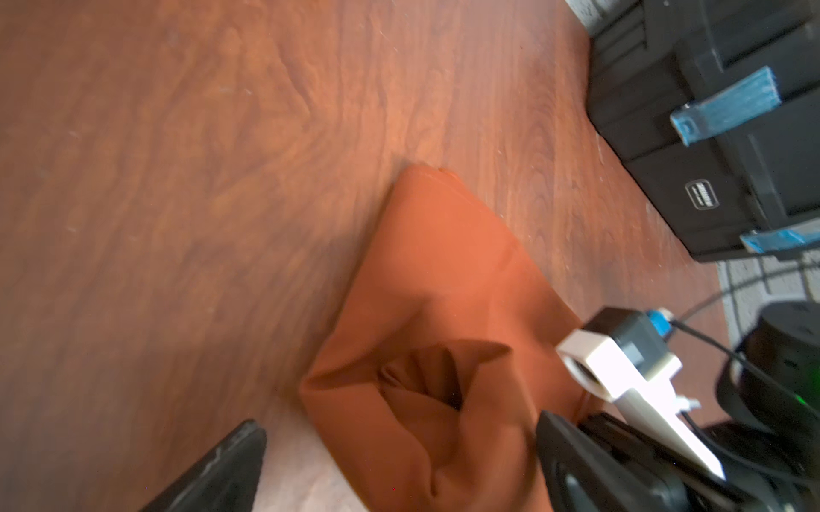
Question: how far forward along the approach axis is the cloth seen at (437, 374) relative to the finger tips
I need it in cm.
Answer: around 3 cm

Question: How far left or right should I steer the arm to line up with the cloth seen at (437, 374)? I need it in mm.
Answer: 15 mm to the right

